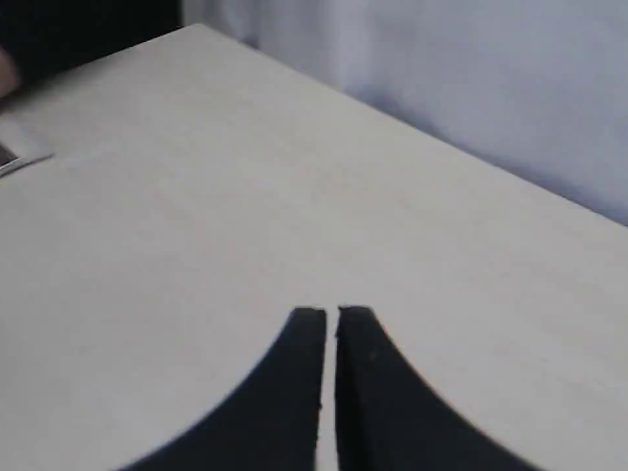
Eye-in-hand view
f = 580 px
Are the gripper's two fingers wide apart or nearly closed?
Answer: Nearly closed
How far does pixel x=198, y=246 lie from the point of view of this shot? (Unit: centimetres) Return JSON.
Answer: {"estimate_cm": 61}
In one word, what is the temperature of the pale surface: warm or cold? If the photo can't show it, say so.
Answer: Unknown
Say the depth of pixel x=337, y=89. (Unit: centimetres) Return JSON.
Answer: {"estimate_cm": 87}
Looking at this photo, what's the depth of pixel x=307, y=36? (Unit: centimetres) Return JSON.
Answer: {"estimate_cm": 85}
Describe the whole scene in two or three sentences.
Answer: A pale, mostly bare surface fills most of the view, with a blurry light bluish-grey backdrop behind it at the upper right. Two dark gripper fingers reach in from the bottom edge, close together. At the upper left there is a dark area, and a partly visible light-edged object sits at the left edge.
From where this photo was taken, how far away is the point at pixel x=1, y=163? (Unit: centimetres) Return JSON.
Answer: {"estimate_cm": 68}
